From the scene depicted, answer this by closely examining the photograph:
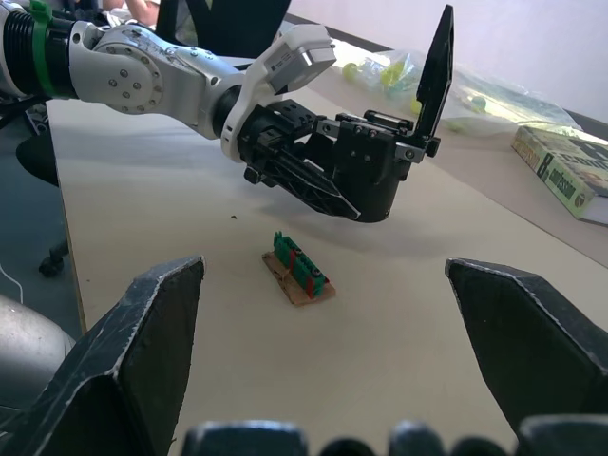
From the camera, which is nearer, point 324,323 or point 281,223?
point 324,323

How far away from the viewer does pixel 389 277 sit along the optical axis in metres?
0.254

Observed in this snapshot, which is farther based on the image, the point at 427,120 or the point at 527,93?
the point at 527,93

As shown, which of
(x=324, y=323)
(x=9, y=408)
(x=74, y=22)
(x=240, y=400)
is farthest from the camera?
(x=9, y=408)

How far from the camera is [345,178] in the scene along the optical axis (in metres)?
0.256

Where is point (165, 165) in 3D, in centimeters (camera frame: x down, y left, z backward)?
(-5.4, 12.3, -32.1)

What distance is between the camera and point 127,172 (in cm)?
29.9

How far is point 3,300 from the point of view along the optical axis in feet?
1.167

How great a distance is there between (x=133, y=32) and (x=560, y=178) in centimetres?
48.0

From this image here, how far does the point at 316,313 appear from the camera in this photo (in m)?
0.214

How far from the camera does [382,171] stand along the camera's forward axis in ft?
0.798

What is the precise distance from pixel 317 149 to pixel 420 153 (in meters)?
0.080

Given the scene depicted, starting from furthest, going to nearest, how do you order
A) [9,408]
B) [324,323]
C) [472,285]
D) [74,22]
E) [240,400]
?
[9,408], [74,22], [324,323], [240,400], [472,285]

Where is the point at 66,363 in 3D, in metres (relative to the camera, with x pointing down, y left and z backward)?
(0.021, 0.039, -0.059)

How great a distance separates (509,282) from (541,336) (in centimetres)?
1.2

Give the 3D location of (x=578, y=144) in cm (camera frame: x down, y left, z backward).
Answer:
(-12.4, -39.7, -54.8)

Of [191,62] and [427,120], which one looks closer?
[427,120]

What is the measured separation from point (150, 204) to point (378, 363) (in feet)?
0.620

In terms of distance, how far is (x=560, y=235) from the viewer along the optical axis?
36.5 centimetres

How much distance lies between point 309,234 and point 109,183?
155 millimetres

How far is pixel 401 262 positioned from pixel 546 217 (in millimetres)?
226

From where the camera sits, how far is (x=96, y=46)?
26.4cm

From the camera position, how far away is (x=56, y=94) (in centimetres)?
27.6
